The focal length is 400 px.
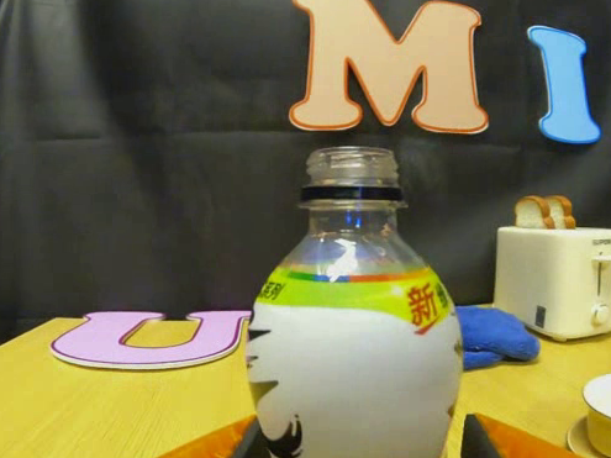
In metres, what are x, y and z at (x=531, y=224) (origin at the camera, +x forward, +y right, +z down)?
(0.560, 0.360, -0.013)

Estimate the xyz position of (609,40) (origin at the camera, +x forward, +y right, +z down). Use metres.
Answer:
(0.658, 0.714, -0.562)

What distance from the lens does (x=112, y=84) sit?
0.669m

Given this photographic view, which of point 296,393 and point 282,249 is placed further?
point 282,249

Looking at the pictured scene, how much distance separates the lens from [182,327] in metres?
0.645

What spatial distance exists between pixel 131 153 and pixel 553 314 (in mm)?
769

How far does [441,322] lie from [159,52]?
77.3cm

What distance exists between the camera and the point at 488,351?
0.419 metres

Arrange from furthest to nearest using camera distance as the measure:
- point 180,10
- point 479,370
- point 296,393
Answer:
1. point 180,10
2. point 479,370
3. point 296,393

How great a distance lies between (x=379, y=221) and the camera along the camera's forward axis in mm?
109

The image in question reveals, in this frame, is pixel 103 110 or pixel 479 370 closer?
pixel 479 370

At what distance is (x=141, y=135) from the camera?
0.680m

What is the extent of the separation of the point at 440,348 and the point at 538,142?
2.519 feet

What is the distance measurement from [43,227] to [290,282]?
2.593 feet

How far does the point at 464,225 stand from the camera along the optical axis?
27.70 inches

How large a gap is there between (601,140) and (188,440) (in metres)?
0.949

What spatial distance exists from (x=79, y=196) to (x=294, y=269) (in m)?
0.735

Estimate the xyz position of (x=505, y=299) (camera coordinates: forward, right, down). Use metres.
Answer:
(0.595, 0.335, 0.134)

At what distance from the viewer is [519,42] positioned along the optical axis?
66.0cm

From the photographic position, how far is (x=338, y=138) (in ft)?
2.213

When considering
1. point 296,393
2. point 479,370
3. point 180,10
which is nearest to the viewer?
point 296,393

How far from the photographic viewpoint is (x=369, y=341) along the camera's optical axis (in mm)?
88
